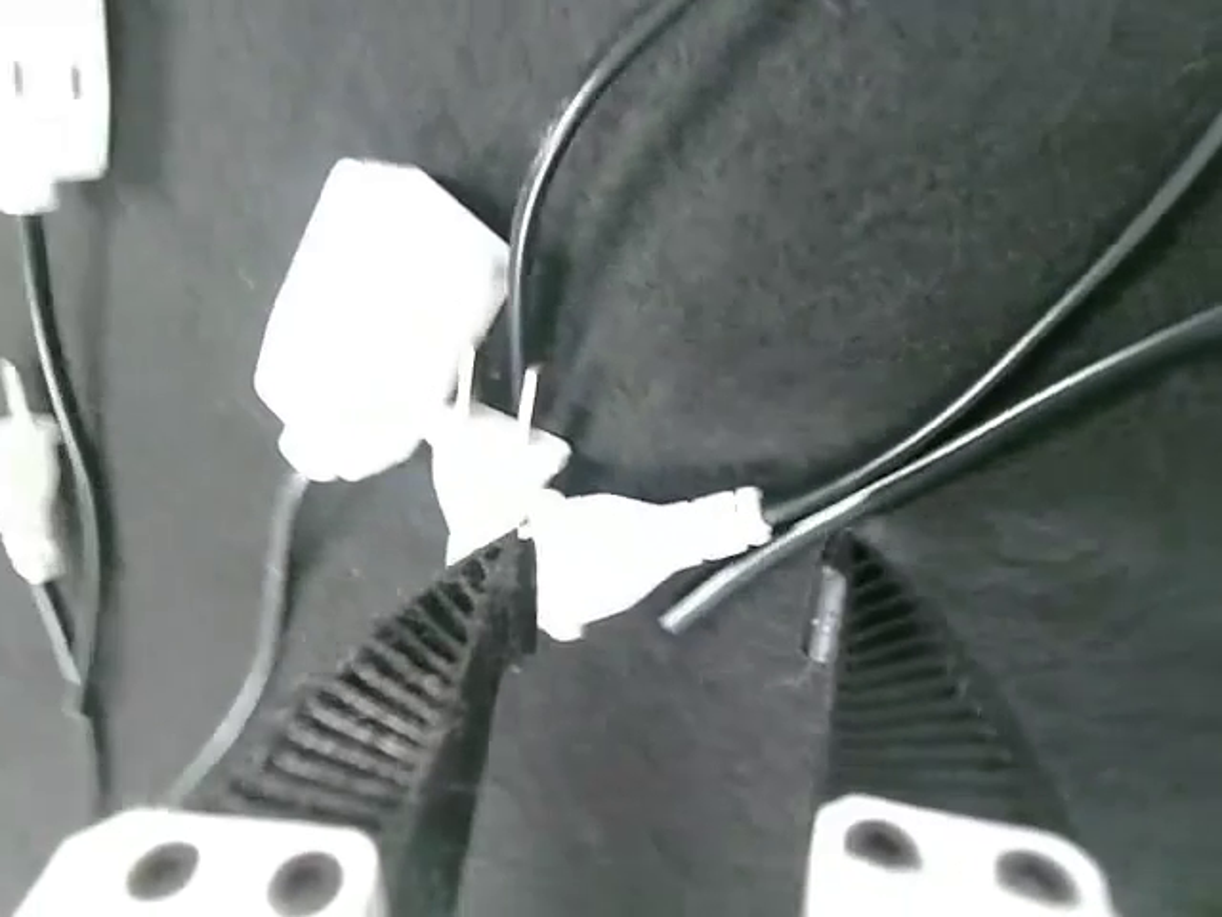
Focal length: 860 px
Query: Could you tell me the width of the white plug block seen at (x=392, y=291)? A rough figure will do.
Result: 4 centimeters
Query: Is the white plug block seen at (x=392, y=291) nearer to the camera than the white connector seen at (x=31, y=482), or the other way round?
(1) the white connector
(2) the white plug block
Result: (2)
Query: What is the distance between the white plug block seen at (x=392, y=291) and the white connector seen at (x=31, y=482), measured point to point?
(1) 13 centimeters
(2) 7 centimeters
Result: (1)
